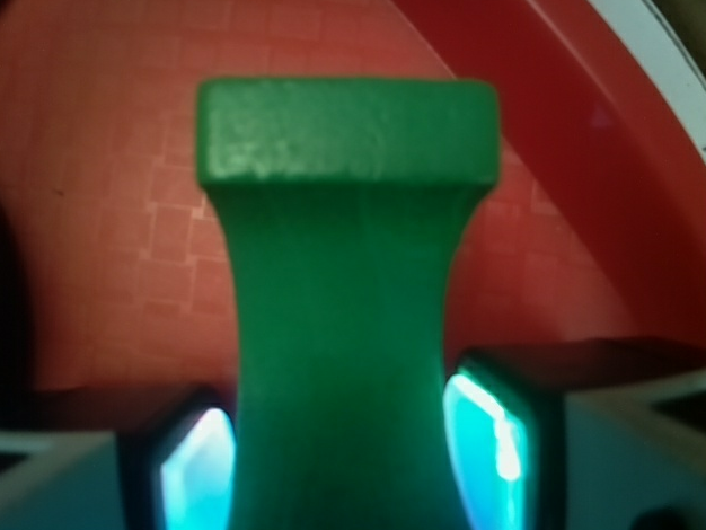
> What's the camera depth reading for the spot at pixel (281, 17)?
About 0.078 meters
> What's the as-the-crow-flies distance from the spot at pixel (500, 284) to the spot at pixel (109, 56)?
About 0.097 meters
> I need to know if the spot at pixel (500, 284) is closer than 0.2 meters to the camera.
Yes
> What's the range from the camera to the spot at pixel (255, 18)?
About 0.078 meters
> the depth at the spot at pixel (109, 56)?
About 0.074 meters
> Quick one: depth of the spot at pixel (213, 374)?
About 0.073 meters
> Tell me how far it is between the spot at pixel (53, 82) and the spot at pixel (281, 17).
About 0.052 meters
> Estimate how far the spot at pixel (213, 374) lies from the spot at pixel (58, 193) in the physical scene.
About 0.050 meters
